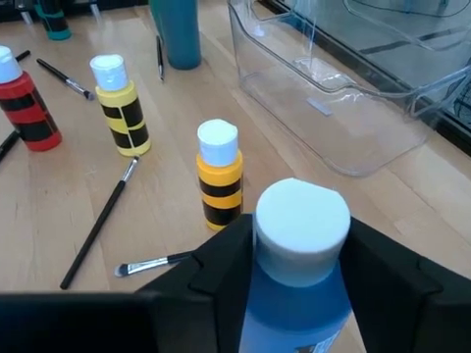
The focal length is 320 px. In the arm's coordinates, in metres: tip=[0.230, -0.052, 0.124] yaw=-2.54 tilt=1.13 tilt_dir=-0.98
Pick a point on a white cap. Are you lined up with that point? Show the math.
White cap: at (298, 230)
Where the gripper would land if it went straight down: (299, 227)
Offset right in the image ~ -0.003 m
Offset up in the image ~ -0.013 m
Image right, in the arm's axes = (cos(yaw), sin(yaw)) = (cos(-2.54), sin(-2.54)) = (-0.824, -0.566)
Image up, in the arm's axes = (-sin(yaw), cos(yaw)) = (0.566, -0.824)
Move = offset right * image right + offset up * image up = -0.003 * (-0.824, -0.566) + (-0.013) * (0.566, -0.824) = (-0.005, 0.012) m
Target = tip + move = (0.230, -0.052) + (-0.005, 0.012) = (0.225, -0.040) m
Distance to move = sqrt((-0.005)**2 + 0.012**2) = 0.013 m
Lined up (within 0.02 m)? 0.013 < 0.02, so yes
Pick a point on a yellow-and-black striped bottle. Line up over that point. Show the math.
Yellow-and-black striped bottle: at (218, 176)
Where the gripper would land if it went straight down: (299, 227)
Offset right in the image ~ -0.044 m
Offset up in the image ~ 0.091 m
Image right, in the arm's axes = (cos(yaw), sin(yaw)) = (cos(-2.54), sin(-2.54)) = (-0.824, -0.566)
Image up, in the arm's axes = (-sin(yaw), cos(yaw)) = (0.566, -0.824)
Move = offset right * image right + offset up * image up = -0.044 * (-0.824, -0.566) + 0.091 * (0.566, -0.824) = (0.088, -0.050) m
Target = tip + move = (0.230, -0.052) + (0.088, -0.050) = (0.318, -0.102) m
Distance to move = sqrt(0.088**2 + (-0.050)**2) = 0.101 m
Lined up to begin with (within 0.02 m)? 0.101 >= 0.02, so no
